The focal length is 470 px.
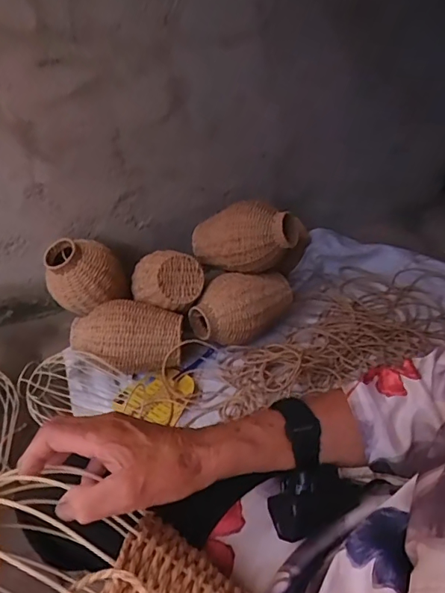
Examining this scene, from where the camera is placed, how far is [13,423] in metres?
1.027

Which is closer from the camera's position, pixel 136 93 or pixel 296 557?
pixel 296 557

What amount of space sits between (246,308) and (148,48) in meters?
0.628

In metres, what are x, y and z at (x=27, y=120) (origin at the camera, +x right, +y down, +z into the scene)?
(-0.426, -0.385, 1.030)

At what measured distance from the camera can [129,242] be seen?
1336 millimetres

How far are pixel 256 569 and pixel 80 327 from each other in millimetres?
859

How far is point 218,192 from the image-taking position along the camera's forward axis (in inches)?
53.38

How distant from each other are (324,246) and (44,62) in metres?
0.934

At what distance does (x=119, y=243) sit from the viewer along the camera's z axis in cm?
132.4

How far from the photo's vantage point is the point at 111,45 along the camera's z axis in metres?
1.054

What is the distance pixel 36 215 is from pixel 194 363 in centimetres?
54.6

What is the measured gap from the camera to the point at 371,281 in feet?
4.828

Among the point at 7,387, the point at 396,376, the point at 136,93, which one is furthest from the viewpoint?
the point at 136,93

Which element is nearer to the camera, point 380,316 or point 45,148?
point 45,148

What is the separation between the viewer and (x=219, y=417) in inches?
42.95

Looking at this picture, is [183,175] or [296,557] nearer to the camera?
[296,557]

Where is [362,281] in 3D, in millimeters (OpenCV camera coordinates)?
(436, -48, 1465)

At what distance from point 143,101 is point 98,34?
18.0 centimetres

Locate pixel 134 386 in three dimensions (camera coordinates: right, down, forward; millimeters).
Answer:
(-208, 214, 1117)

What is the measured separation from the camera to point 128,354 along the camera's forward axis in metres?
1.098

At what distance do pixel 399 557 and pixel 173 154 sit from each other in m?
1.173

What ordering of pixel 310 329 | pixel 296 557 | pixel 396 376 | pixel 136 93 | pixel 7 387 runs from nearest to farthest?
1. pixel 296 557
2. pixel 396 376
3. pixel 7 387
4. pixel 136 93
5. pixel 310 329

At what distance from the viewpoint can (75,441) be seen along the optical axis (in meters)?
0.336
